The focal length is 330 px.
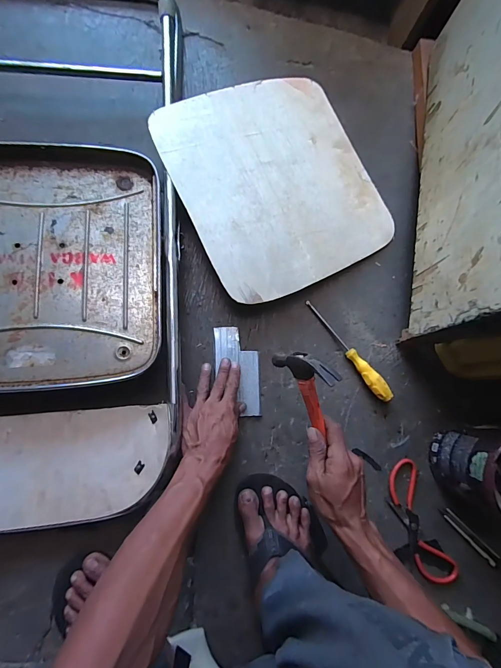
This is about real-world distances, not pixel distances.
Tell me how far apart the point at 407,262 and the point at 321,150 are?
0.870 feet

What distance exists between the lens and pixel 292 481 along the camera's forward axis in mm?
553

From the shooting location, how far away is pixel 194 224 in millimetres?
537

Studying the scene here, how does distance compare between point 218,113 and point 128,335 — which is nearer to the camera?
point 128,335

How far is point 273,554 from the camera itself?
0.492 metres

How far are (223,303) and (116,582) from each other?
0.407 m

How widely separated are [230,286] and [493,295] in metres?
0.352

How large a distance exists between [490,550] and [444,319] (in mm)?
432

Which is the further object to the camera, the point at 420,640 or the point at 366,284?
the point at 366,284

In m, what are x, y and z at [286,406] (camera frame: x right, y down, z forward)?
(0.062, 0.126, 0.576)

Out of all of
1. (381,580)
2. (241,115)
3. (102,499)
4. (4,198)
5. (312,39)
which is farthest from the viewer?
(312,39)

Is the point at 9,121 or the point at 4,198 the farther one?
the point at 9,121

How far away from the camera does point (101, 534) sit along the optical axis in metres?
0.515

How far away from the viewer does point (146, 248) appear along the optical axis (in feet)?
1.787

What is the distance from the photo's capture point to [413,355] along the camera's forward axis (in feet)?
2.003

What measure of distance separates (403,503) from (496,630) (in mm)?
253

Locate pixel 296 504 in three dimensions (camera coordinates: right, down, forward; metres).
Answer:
(0.075, 0.274, 0.536)

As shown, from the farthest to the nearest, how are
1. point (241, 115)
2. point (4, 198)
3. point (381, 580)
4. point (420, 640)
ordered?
point (241, 115) → point (4, 198) → point (381, 580) → point (420, 640)

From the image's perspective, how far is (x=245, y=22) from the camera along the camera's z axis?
676 millimetres

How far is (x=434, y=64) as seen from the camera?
2.082 ft

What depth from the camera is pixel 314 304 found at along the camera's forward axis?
0.601m

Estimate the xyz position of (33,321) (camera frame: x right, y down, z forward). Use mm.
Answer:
(-326, -18, 499)

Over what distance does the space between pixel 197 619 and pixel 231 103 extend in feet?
2.812
